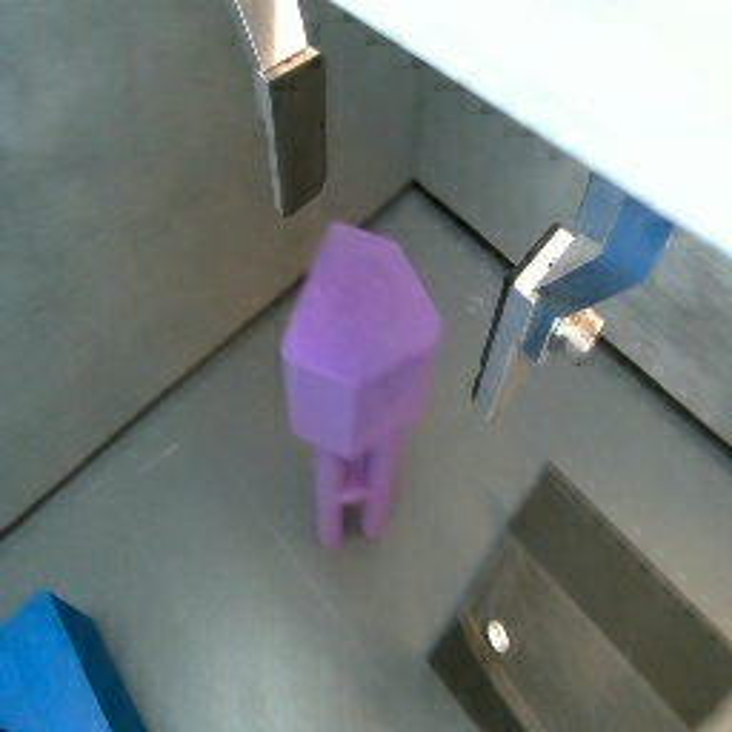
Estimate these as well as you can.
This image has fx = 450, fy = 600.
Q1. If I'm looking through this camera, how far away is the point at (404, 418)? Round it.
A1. 7 inches

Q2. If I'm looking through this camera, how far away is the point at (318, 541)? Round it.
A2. 11 inches

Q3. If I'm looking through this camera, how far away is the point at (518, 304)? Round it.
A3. 5 inches

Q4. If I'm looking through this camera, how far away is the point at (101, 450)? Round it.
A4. 11 inches

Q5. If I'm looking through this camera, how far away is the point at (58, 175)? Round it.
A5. 10 inches

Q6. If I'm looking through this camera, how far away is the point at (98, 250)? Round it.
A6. 11 inches

